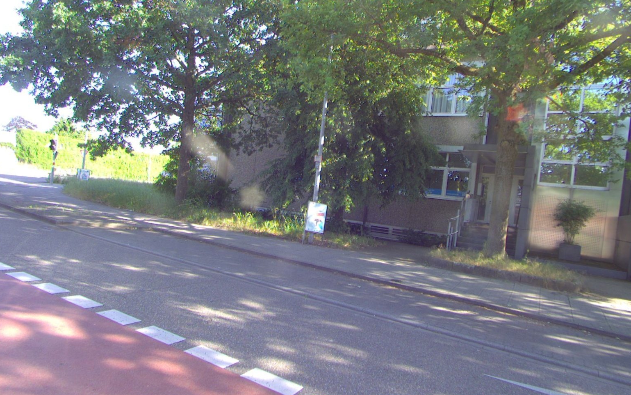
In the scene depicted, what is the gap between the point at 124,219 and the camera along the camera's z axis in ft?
42.4

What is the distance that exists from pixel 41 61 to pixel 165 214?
612cm

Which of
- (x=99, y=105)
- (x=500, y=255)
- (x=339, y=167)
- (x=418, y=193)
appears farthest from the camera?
(x=99, y=105)

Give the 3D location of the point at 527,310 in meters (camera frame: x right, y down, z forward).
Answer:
(3.76, 1.93, 7.31)

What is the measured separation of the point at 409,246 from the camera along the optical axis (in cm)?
1614

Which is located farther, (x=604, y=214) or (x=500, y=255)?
(x=604, y=214)

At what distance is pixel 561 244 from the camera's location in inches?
579

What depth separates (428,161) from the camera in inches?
678

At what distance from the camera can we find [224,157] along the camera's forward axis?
25.7 m

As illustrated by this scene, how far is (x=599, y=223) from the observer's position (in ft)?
52.8

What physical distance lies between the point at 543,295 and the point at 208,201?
14.2 m

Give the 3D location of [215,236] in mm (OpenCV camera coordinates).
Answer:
(-2898, 1086, 11580)

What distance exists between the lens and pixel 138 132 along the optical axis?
19548 millimetres

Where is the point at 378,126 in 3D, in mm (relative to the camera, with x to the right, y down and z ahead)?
(2322, -2515, 15112)

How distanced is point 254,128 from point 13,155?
180 ft

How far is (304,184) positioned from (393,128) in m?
3.75

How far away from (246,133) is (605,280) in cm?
1634

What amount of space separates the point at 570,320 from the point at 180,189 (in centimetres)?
1371

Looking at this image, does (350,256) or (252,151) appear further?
(252,151)

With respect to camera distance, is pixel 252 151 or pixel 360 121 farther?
pixel 252 151

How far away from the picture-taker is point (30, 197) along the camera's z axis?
53.7 ft

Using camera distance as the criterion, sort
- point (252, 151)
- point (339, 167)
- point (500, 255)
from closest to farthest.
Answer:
point (500, 255) < point (339, 167) < point (252, 151)

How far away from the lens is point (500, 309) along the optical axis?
7.25 m
